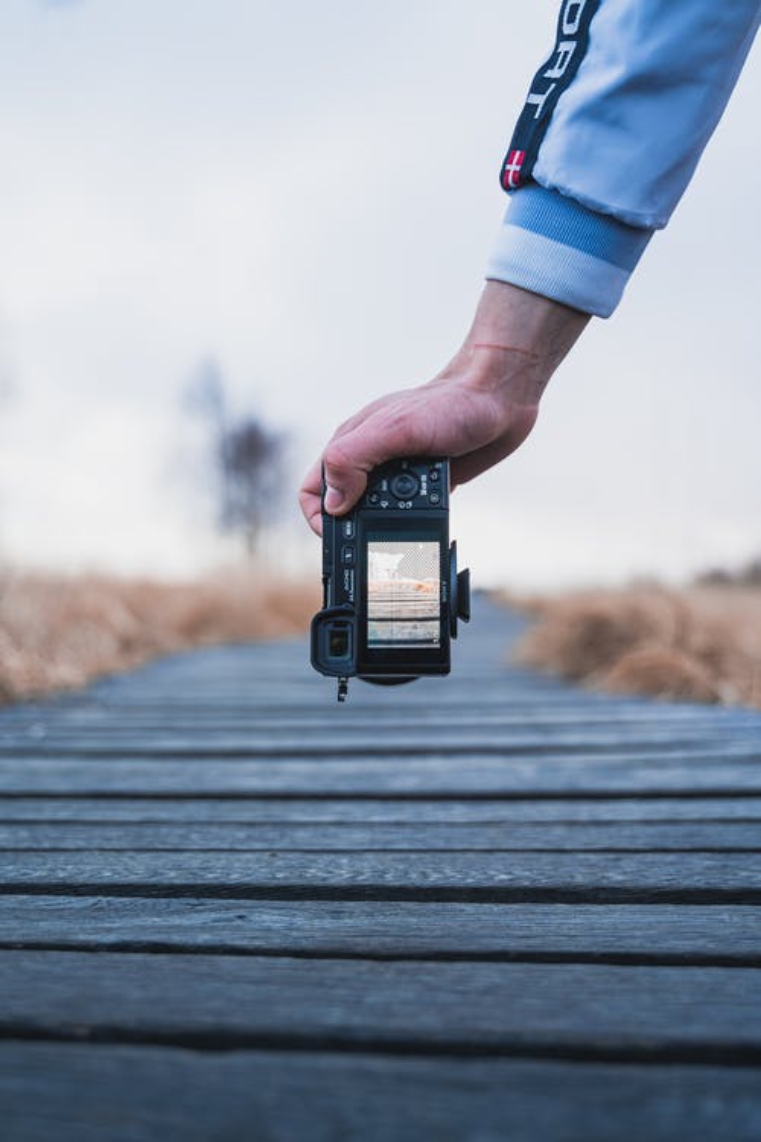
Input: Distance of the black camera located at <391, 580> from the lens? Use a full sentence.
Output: The black camera located at <391, 580> sits 81.3 centimeters from the camera.
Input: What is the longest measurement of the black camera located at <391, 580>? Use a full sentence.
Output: The longest measurement of the black camera located at <391, 580> is around 11.8 centimeters.
